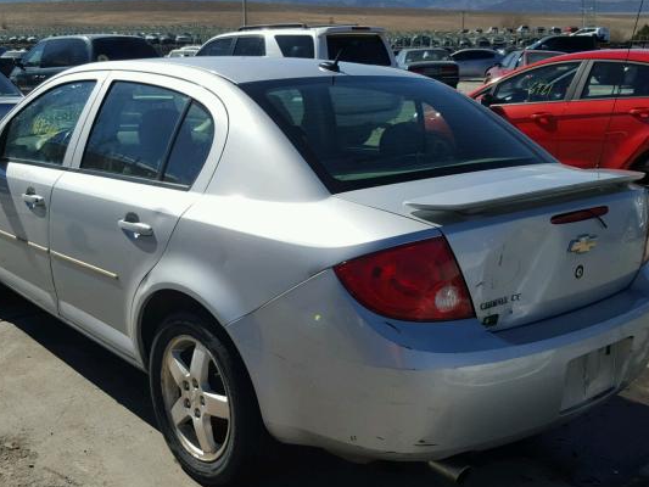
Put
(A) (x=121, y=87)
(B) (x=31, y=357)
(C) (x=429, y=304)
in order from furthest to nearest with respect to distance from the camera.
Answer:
(B) (x=31, y=357)
(A) (x=121, y=87)
(C) (x=429, y=304)

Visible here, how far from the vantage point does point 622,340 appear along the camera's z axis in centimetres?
289

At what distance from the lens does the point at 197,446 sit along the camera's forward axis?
10.4ft

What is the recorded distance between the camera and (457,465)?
2.62m

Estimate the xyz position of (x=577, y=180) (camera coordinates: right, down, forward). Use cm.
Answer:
(93, -23, 292)

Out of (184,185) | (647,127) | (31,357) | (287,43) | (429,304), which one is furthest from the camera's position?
(287,43)

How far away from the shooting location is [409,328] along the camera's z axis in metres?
2.42

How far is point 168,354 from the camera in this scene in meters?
3.16

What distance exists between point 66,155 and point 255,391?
1.77 metres

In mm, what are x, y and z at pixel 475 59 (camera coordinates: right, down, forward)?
(6481, -7927, 34085)

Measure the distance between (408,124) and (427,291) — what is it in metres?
1.18

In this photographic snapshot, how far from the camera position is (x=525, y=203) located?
8.87ft

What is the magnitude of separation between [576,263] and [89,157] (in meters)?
2.23

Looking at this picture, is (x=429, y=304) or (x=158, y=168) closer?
(x=429, y=304)

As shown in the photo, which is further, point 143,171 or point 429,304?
point 143,171

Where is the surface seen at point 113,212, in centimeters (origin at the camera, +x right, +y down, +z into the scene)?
(-90, -13, 334)

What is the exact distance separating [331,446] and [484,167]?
1313 mm

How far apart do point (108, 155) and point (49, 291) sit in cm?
88

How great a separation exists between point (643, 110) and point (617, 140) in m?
0.38

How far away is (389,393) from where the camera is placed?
241 centimetres

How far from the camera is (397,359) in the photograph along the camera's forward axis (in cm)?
238

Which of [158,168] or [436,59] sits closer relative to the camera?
[158,168]

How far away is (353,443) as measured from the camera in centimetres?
253
